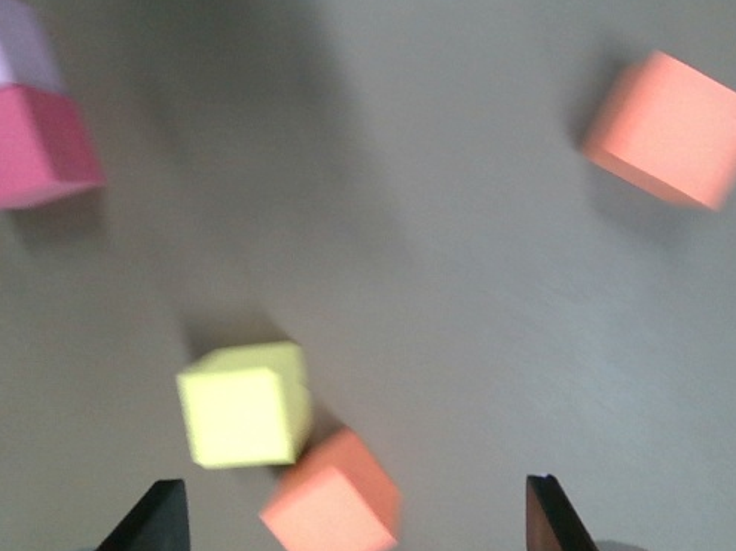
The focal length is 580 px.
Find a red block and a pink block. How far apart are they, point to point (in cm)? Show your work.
Red block: pixel (330, 513), depth: about 35.8 cm
Pink block: pixel (14, 146), depth: about 33.8 cm
Offset across the image: about 29.2 cm
Depth offset = 35.8 - 33.8 = 2.0 cm
Distance = sqrt(offset across the image^2 + depth offset^2) = sqrt(29.2^2 + 2.0^2) = 29.3 cm
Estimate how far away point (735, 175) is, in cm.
36.7
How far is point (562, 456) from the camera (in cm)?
40.3
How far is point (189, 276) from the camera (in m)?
0.403
